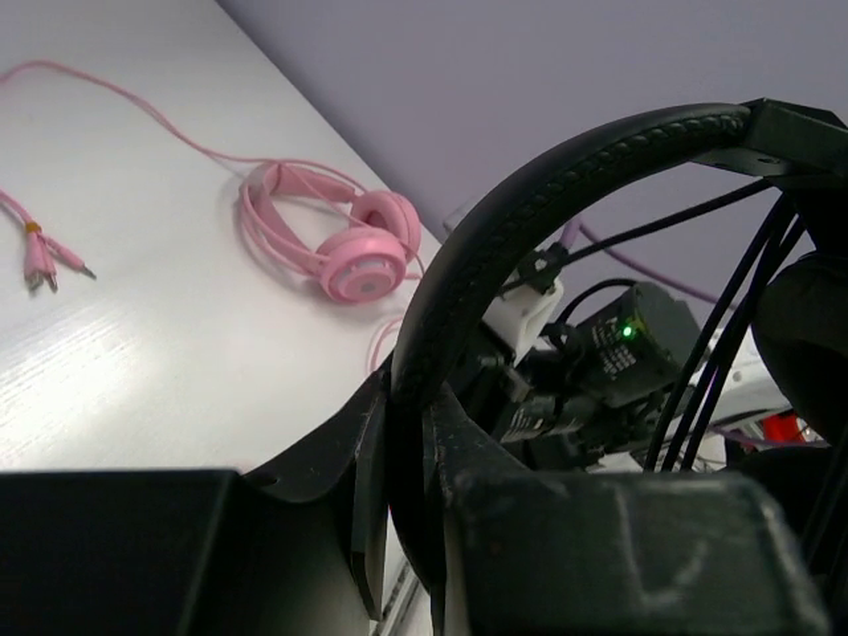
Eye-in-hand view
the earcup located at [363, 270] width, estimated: 94 millimeters
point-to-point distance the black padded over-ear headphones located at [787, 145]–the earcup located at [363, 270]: 487 millimeters
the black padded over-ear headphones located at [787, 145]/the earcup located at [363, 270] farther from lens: the earcup
